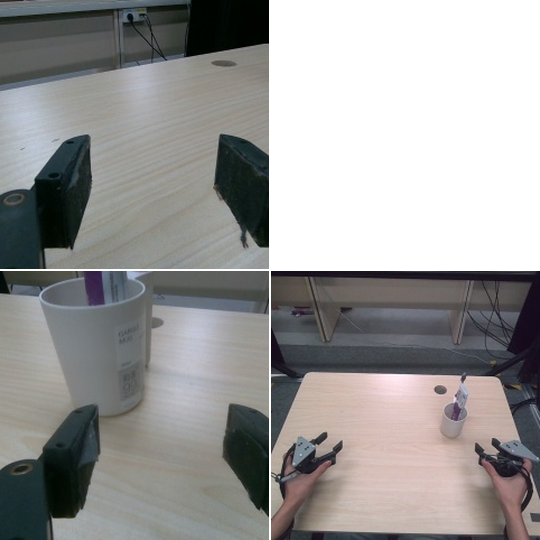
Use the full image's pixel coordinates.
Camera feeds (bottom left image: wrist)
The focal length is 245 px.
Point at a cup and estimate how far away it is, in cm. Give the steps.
Position in the image: (100, 349)
Edge pixels: (55, 347), (144, 347)
Size in pixels = 144 − 55 = 89 px
Actual size ≈ 6.6 cm
Depth = focal length × actual size / size in pixels = 245 × 6.6 / 89 = 18.2 cm
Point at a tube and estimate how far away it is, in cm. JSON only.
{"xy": [103, 285], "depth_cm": 16.2}
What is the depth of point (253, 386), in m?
0.25
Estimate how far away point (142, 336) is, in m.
0.19
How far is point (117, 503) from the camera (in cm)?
15.6
